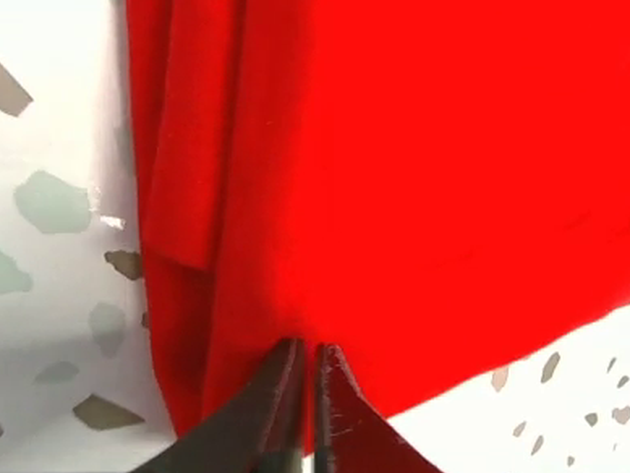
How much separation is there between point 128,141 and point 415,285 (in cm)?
9.5

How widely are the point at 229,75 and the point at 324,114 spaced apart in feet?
0.068

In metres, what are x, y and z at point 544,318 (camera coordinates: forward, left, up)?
(0.238, -0.088, -0.031)

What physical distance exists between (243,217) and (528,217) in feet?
0.409

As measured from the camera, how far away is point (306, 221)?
13.7 cm

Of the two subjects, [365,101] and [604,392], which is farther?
[604,392]

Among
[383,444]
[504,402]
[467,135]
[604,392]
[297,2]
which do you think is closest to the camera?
[383,444]

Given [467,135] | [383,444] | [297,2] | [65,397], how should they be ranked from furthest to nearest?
[467,135]
[65,397]
[297,2]
[383,444]

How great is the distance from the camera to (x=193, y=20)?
124 mm

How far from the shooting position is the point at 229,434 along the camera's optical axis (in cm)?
8.9

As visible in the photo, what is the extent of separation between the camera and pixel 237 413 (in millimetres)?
98

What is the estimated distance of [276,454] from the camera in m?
0.083

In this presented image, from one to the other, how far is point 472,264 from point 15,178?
5.45 inches

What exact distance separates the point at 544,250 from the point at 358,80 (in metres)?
0.115

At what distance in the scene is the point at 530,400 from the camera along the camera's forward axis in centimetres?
27.6

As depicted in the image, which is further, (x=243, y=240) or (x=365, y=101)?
(x=365, y=101)

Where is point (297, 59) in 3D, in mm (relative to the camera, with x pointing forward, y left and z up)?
(125, 3, 35)

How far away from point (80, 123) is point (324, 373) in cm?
7.0

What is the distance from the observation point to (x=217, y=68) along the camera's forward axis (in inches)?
4.97

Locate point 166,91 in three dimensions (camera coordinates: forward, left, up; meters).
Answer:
(0.128, 0.030, 0.029)

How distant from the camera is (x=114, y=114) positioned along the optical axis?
133mm

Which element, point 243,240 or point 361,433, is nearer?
point 361,433

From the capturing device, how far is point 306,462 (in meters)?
0.080
